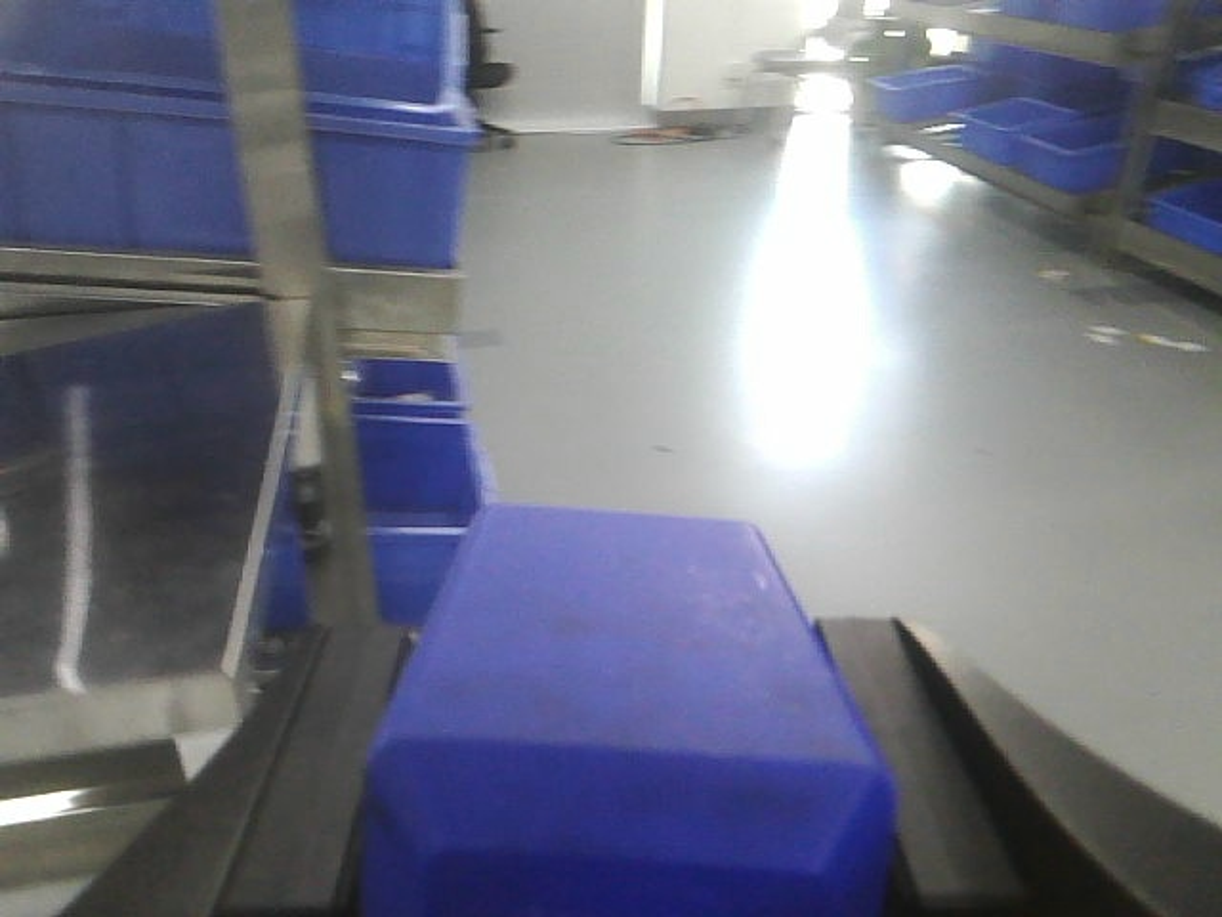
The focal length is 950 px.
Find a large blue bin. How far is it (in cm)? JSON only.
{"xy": [621, 734], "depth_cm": 7.6}
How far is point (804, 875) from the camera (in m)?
0.069
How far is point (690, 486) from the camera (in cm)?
202.9
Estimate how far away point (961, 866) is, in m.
0.076
